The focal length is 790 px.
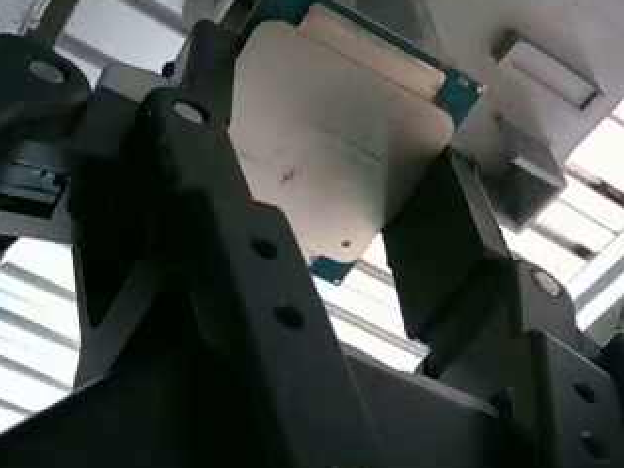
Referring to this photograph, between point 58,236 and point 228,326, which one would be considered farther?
point 58,236

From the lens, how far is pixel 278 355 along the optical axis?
7.4cm

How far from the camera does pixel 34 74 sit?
10.0 centimetres

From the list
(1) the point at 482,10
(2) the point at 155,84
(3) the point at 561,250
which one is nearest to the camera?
(2) the point at 155,84

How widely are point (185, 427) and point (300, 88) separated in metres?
0.078

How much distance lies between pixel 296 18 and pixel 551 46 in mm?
292

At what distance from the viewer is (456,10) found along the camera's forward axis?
0.380 m

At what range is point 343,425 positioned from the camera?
71 millimetres

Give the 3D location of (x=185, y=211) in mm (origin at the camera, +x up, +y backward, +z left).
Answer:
(3, -90, 15)

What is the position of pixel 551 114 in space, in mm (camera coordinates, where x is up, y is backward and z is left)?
(64, -415, -126)

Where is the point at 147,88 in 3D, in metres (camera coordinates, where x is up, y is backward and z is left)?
(0.023, -0.121, 0.026)

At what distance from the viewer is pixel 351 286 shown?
49.2 centimetres

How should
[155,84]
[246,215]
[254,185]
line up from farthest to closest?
[254,185]
[155,84]
[246,215]

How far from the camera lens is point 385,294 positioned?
19.62 inches

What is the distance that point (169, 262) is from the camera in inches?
3.60

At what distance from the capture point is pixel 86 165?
101 millimetres

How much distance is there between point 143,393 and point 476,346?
2.28 inches

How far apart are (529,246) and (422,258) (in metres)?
0.353

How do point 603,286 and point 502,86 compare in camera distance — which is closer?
point 502,86

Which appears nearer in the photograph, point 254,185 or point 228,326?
point 228,326

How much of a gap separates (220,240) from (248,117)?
0.193 feet

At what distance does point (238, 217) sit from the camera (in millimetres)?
89

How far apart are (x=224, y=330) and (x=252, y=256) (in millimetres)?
10
